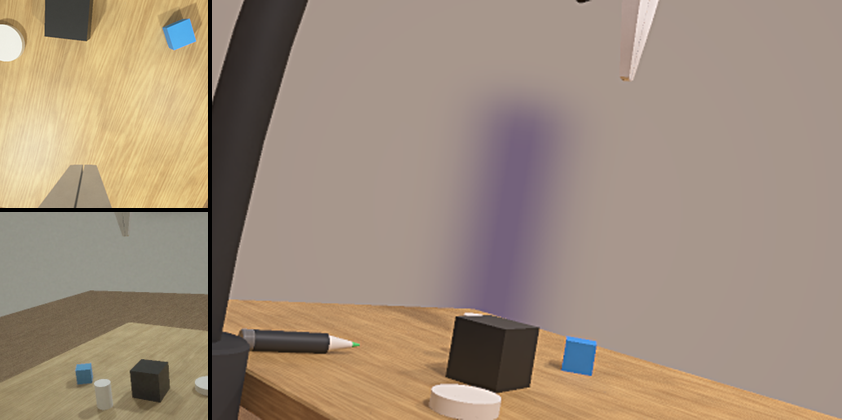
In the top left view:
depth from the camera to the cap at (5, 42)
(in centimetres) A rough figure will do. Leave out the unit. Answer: 37
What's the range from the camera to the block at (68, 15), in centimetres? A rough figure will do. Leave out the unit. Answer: 31
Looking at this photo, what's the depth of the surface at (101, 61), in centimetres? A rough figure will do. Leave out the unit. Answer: 38
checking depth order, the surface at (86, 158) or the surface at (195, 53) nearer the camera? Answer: surface at (195, 53)
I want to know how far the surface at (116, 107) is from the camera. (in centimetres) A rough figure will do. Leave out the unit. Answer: 41
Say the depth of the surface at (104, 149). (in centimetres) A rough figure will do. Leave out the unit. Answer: 43
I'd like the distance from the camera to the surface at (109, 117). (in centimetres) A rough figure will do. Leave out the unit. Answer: 41
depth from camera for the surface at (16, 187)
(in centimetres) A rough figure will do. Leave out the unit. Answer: 47
